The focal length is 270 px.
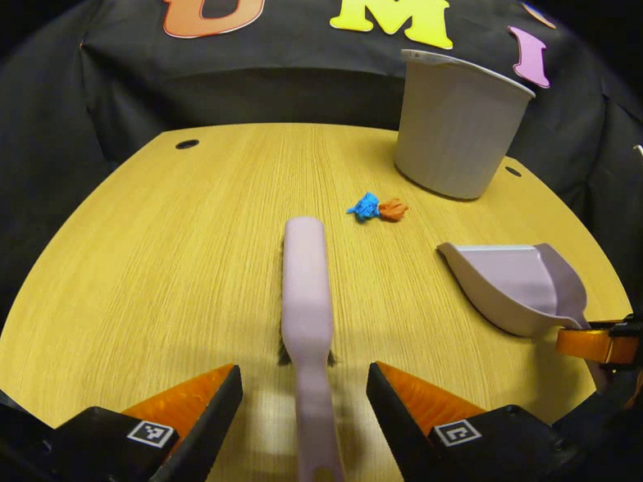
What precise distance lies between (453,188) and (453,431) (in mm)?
352

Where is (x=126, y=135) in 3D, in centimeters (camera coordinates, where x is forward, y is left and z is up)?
(47.1, 48.6, 32.2)

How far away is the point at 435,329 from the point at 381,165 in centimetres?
30.8

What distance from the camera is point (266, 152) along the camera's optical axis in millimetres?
401

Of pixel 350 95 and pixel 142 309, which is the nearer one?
pixel 142 309

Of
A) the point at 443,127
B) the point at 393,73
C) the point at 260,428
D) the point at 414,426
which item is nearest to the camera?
the point at 414,426

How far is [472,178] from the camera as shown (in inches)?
12.44

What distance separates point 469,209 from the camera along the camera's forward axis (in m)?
0.34

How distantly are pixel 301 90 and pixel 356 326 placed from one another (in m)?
0.53

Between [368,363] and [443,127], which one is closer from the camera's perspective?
[368,363]

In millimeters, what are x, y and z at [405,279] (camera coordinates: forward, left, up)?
(231, -79, -40)

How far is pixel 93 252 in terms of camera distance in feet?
0.69

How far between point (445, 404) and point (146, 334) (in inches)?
8.36

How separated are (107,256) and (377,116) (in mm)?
590

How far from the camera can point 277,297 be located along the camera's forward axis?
0.20m

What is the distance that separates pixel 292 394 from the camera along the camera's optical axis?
147 millimetres

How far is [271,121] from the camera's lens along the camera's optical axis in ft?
1.70

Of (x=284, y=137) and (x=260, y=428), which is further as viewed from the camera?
(x=284, y=137)

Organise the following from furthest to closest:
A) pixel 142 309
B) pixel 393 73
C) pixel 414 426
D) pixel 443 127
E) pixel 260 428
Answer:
pixel 393 73 → pixel 443 127 → pixel 142 309 → pixel 260 428 → pixel 414 426

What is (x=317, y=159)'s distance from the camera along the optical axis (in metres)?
0.39

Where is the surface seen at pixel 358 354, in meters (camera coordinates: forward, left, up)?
(0.174, -0.029, -0.095)

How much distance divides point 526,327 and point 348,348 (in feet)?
0.54

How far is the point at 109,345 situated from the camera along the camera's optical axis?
144mm
